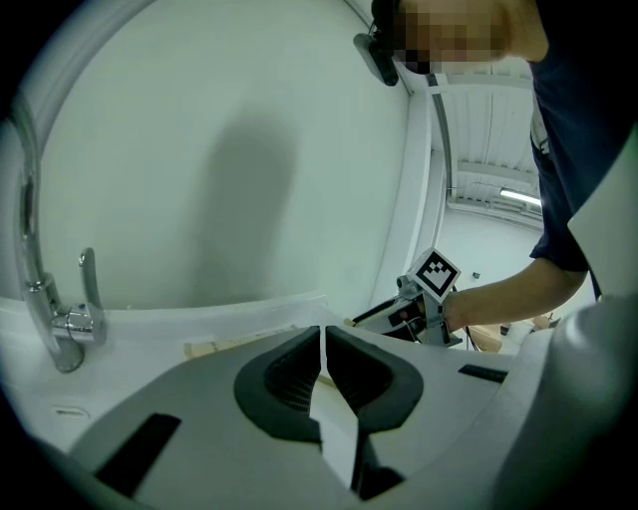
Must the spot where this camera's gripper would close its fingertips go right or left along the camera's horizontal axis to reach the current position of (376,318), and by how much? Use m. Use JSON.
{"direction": "right", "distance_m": 0.080}

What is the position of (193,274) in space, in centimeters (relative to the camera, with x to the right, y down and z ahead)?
(-29.6, 5.0, 29.3)

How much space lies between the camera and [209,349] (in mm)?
153

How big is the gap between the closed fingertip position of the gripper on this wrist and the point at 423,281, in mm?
165

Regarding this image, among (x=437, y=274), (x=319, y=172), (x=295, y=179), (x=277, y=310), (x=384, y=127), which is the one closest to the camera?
(x=437, y=274)

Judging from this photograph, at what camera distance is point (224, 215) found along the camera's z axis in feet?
1.05

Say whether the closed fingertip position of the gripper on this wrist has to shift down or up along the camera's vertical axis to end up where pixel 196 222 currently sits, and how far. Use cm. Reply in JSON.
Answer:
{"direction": "up", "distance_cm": 12.2}

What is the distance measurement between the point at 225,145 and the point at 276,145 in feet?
0.46

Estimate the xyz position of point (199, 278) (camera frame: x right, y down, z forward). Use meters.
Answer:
(-0.289, 0.061, 0.305)

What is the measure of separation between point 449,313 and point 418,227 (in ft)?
3.40

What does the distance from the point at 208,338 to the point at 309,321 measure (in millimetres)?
230

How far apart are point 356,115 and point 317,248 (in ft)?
2.11

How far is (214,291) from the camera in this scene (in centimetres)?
33.8

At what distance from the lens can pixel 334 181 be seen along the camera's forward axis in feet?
1.81

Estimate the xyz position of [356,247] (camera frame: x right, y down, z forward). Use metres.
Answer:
(0.196, -0.030, 0.784)

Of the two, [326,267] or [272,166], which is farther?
[326,267]

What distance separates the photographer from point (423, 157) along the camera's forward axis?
0.90 m

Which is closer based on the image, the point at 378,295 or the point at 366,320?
the point at 366,320

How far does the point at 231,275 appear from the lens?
366 millimetres

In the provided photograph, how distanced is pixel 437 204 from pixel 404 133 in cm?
113.5

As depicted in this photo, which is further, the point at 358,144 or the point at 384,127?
the point at 384,127

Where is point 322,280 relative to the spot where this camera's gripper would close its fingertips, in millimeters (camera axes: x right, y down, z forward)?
(5, 67, 541)

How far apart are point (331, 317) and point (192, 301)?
0.36 metres

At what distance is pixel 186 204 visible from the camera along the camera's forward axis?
25.4 cm

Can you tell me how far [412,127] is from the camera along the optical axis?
937 millimetres

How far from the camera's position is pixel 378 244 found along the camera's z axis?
38.42 inches

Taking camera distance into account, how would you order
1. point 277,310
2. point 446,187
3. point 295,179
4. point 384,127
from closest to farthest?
1. point 277,310
2. point 295,179
3. point 384,127
4. point 446,187
